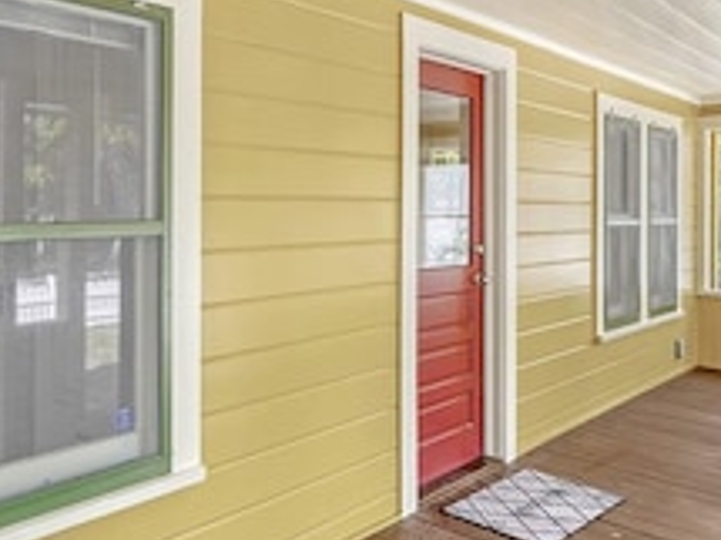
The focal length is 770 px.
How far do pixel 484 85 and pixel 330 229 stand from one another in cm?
159

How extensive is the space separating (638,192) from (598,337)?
46.2 inches

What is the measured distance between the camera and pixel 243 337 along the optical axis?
2.64 metres

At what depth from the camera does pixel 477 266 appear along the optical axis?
13.7 feet

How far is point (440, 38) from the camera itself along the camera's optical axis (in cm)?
356

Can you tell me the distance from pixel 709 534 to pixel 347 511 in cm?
155

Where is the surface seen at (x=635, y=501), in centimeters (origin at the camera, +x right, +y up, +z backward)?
(119, -105, -400)

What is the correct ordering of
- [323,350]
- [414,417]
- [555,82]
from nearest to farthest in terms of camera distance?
[323,350] < [414,417] < [555,82]

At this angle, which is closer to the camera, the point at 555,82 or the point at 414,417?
the point at 414,417

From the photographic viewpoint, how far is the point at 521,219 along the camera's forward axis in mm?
4361

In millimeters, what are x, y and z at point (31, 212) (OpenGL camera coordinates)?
(-904, 155, -1947)

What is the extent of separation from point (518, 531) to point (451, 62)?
2.13m

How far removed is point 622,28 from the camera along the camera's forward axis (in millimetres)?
4250

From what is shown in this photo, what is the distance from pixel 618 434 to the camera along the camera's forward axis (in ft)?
16.7

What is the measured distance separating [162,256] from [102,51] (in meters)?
0.64

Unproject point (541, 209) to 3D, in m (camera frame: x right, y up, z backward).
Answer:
(0.94, 0.36, -4.58)

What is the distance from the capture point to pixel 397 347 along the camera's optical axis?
3.43 meters

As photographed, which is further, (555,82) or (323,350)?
(555,82)

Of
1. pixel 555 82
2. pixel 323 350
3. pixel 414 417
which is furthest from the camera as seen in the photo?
pixel 555 82

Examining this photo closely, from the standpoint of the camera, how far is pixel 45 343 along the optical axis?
203 centimetres

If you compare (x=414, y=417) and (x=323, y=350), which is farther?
(x=414, y=417)

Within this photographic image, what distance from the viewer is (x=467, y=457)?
4.25 meters

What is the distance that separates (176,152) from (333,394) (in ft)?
4.05
